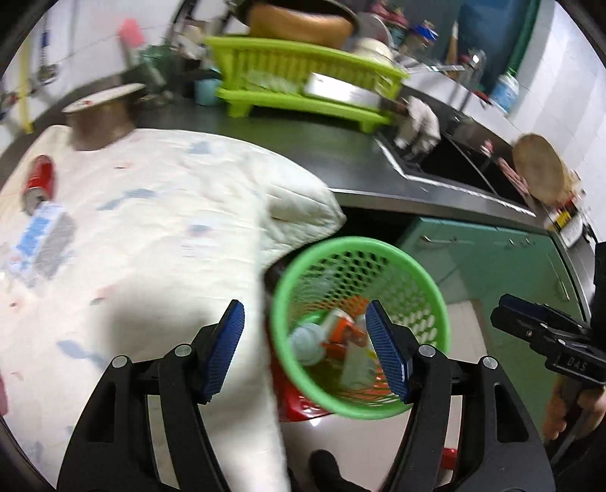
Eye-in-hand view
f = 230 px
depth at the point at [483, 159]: 74 centimetres.
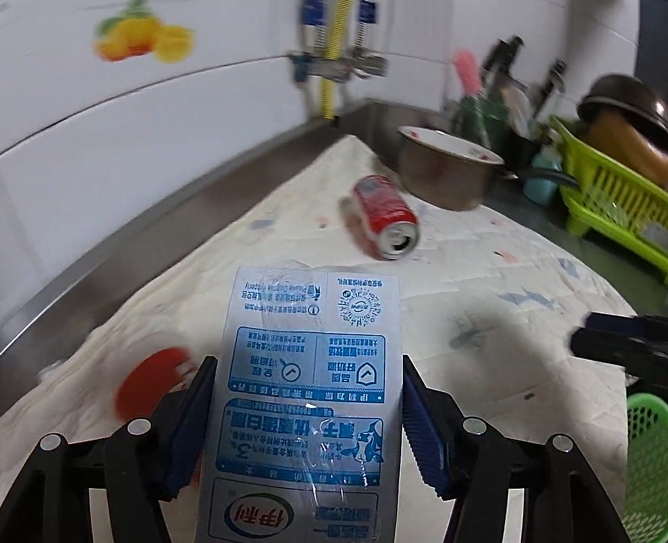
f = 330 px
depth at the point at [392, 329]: 11 centimetres.
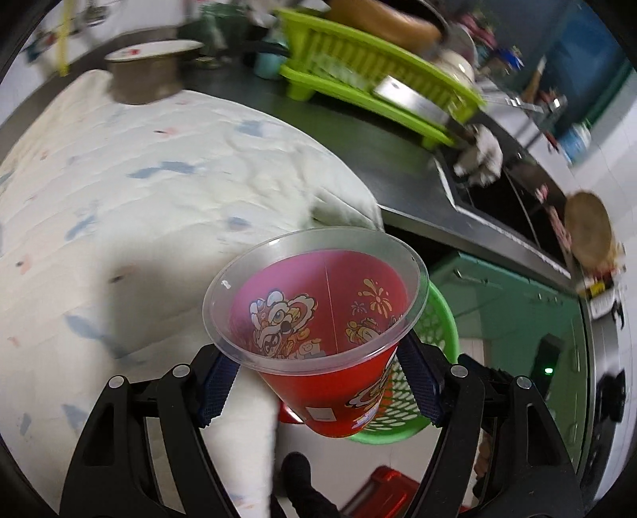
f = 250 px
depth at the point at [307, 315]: 14 centimetres.
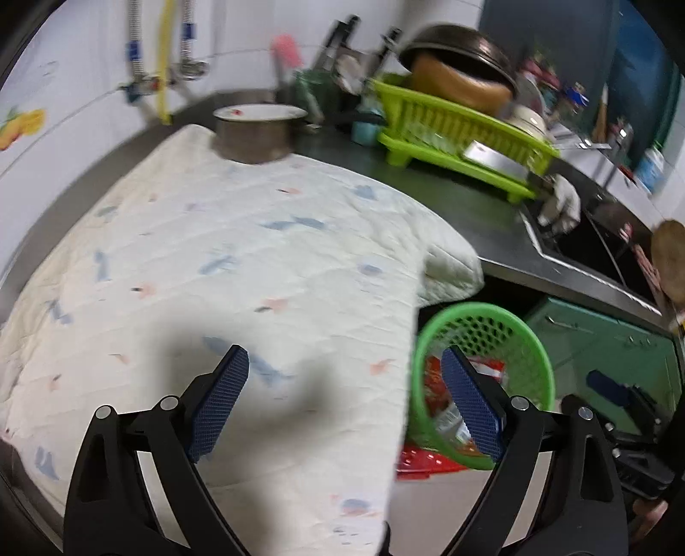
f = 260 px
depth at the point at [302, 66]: 47 centimetres.
